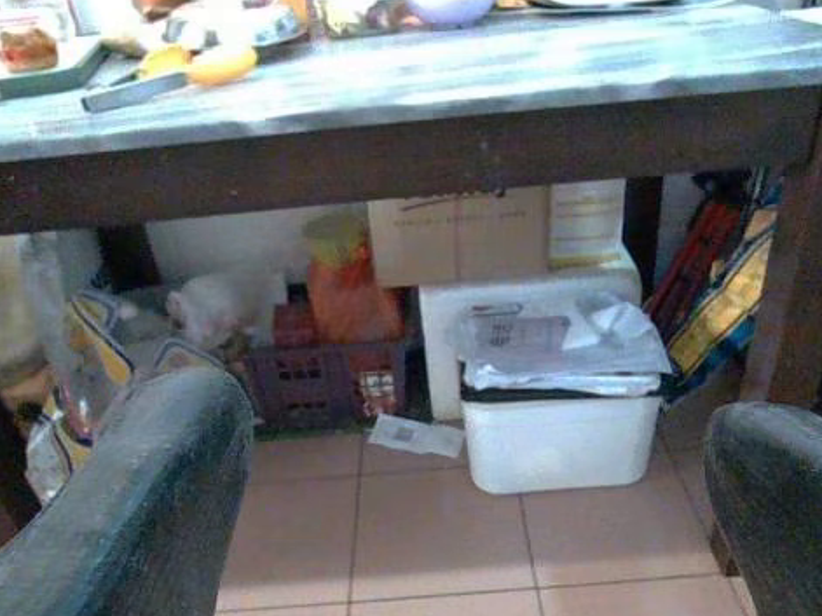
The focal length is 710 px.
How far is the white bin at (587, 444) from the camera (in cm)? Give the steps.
Physical size ≈ 28.6 cm
Edges: (469, 447), (652, 443)
Size in the image = √((652 - 469)² + (447 - 443)²) = 183 px
Distance = focal length · physical size / size in the image = 710 · 28.6 / 183 = 111.0 cm
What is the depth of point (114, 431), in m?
0.080
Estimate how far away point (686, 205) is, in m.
1.382
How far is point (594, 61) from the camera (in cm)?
66.7
